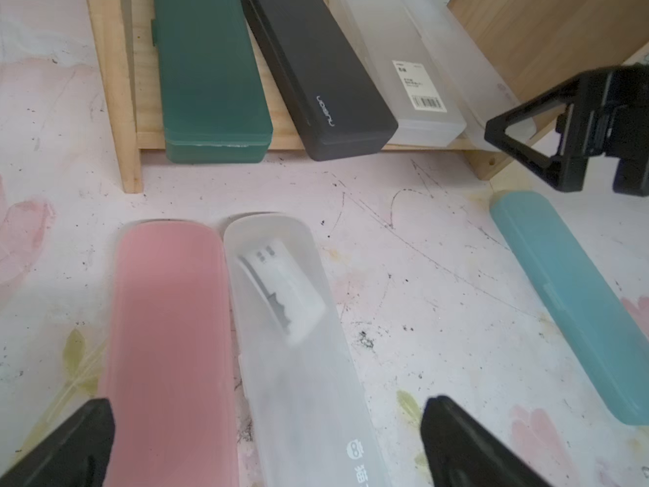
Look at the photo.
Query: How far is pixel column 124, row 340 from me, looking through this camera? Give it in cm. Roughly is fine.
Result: 19
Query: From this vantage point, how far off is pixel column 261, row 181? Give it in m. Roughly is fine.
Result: 0.30
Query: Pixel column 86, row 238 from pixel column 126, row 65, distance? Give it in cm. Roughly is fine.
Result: 13
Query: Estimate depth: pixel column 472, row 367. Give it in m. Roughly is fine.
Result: 0.30
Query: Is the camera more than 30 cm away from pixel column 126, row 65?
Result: no
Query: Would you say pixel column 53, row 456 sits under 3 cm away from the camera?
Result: no
